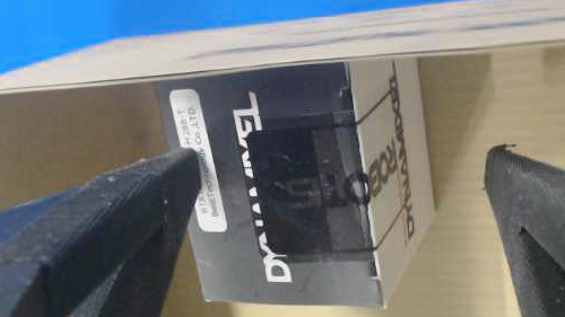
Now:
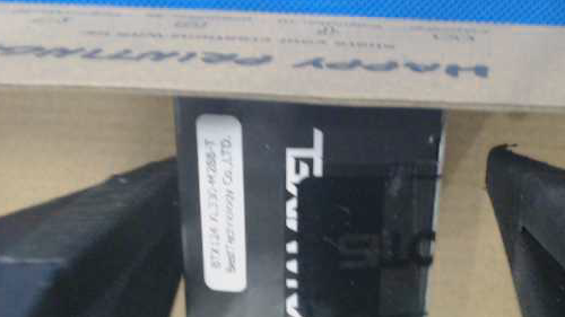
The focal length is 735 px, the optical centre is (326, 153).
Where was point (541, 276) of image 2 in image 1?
on the gripper
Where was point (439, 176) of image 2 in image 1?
moved
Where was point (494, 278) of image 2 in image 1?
out of view
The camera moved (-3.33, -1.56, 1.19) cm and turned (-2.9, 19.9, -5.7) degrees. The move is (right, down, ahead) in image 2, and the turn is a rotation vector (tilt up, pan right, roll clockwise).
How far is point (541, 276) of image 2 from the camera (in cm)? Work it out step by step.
Same point in image 1: it moves with the camera, so can't triangulate
Depth by eye ≈ 13.4 cm
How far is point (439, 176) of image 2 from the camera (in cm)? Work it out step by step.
Same point in image 1: it moved, so can't triangulate
Depth by eye ≈ 13.1 cm
